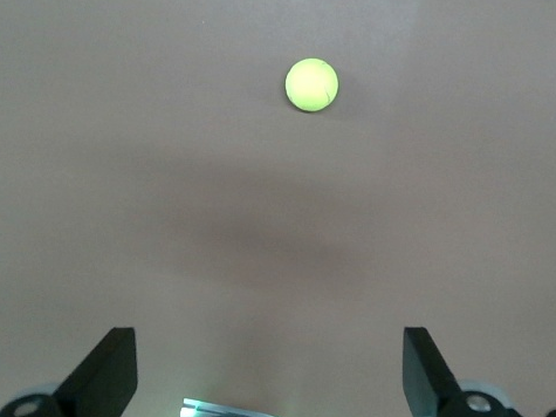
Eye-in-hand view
27 cm forward along the gripper axis — would that still leave it short of the yellow-green tennis ball?
Yep.
which way in the cam pic up or down so the jaws face the yellow-green tennis ball
Up.
is the gripper right of the yellow-green tennis ball
Nope.
